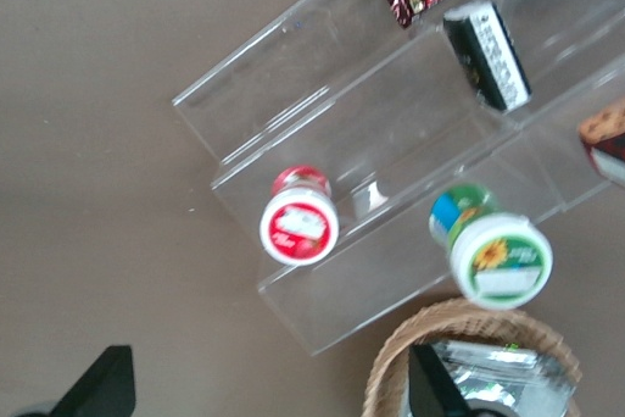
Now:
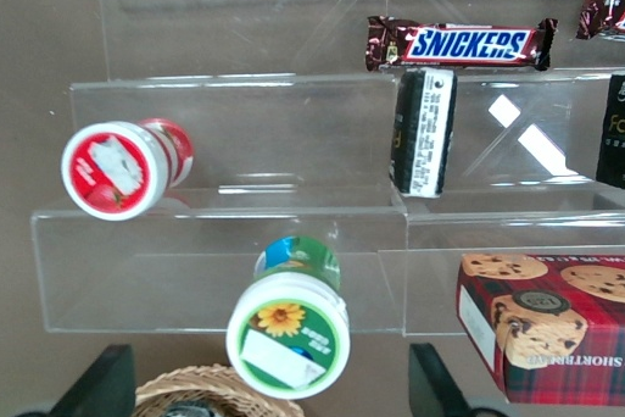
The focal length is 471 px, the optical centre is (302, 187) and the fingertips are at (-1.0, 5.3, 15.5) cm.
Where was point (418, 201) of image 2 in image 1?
[518, 110]
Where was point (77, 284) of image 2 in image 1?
[315, 314]
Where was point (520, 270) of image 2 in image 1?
out of view
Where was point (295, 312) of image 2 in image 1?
[498, 246]
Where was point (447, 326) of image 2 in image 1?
[593, 183]
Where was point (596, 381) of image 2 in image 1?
out of view
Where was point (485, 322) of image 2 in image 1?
out of view
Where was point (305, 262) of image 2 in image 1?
[473, 206]
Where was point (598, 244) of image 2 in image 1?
out of view
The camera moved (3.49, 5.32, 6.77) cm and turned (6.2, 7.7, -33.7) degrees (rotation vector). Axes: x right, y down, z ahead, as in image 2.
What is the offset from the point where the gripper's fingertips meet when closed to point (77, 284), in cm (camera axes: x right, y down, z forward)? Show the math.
In image 1: (315, 314)
Lens distortion: small
Corrected for the turn = (315, 314) rotated by (-6.2, -7.7, 33.7) degrees = (163, 336)
Disparity in x = 163 - 77 = 86 px
Pixels from centre = 163 - 302 = -139 px
Depth = (focal length * move right - pixels from centre * move ahead) / disparity = (471 * 3.49 - (-139) * 6.77) / 86 = (1643.79 - (-941.03)) / 86 = 2584.82 / 86 = 30.1 cm
Right of the camera ≈ -14.5 cm
Down from the camera ≈ 6.3 cm
Offset = (right, down, depth) - fingertips = (-14.5, 6.3, 30.1) - (-1.0, 5.3, 15.5) = (-13.5, 1.0, 14.6) cm
Between the fingers? no
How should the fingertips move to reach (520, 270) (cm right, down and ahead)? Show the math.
In image 1: out of view, so can't triangulate
Depth ≈ 25.2 cm
Right of the camera = (x - centre x) * depth / focal length = (520 - 302) * 25.2 / 471 = 11.7 cm
Down from the camera = (y - centre y) * depth / focal length = (270 - 187) * 25.2 / 471 = 4.4 cm
Offset = (right, down, depth) - fingertips = (11.7, 4.4, 25.2) - (-1.0, 5.3, 15.5) = (12.7, -0.9, 9.7) cm
Between the fingers? no
